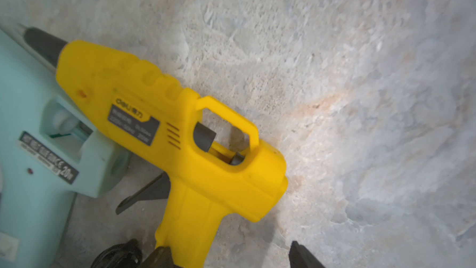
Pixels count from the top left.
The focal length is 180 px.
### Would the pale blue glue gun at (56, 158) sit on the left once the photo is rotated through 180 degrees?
no

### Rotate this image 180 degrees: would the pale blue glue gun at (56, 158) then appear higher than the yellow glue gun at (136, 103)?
yes

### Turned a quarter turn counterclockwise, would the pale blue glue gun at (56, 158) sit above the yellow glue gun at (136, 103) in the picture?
no

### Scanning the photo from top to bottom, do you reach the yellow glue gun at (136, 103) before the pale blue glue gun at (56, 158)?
yes

